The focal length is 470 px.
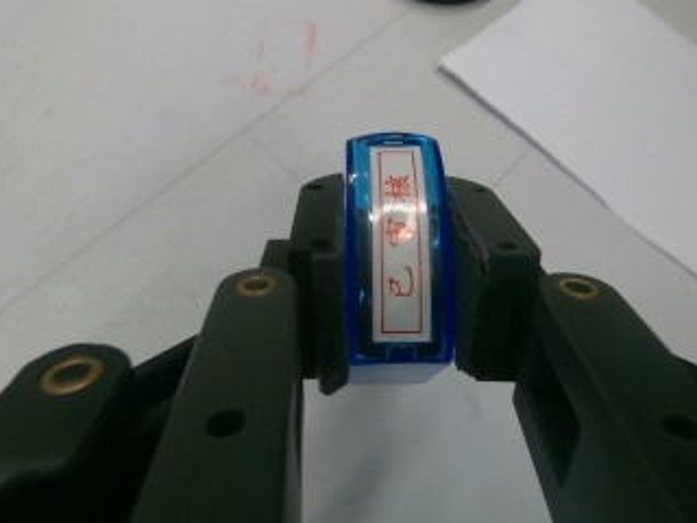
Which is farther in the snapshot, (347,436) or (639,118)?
(639,118)

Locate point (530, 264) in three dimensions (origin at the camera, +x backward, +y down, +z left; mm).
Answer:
(-85, 1, -33)

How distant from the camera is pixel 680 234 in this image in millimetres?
188

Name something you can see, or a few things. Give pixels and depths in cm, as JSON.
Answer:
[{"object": "blue stamp", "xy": [395, 256], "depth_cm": 10.1}]

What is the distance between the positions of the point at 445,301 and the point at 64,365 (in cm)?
7.0

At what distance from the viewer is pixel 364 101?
0.677 feet

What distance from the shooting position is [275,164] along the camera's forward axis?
192mm

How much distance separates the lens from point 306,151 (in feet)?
0.64

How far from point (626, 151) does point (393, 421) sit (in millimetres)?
154

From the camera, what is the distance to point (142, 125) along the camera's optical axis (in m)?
0.20

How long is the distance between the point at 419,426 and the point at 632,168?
143mm

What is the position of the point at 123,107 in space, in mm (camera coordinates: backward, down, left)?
(-200, -65, 95)

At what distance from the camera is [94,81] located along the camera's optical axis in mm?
204

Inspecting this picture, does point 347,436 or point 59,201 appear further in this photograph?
point 59,201

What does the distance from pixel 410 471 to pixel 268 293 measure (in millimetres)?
101

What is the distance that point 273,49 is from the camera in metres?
0.21

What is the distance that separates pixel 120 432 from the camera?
0.06 m

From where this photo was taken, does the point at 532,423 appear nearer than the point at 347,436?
Yes
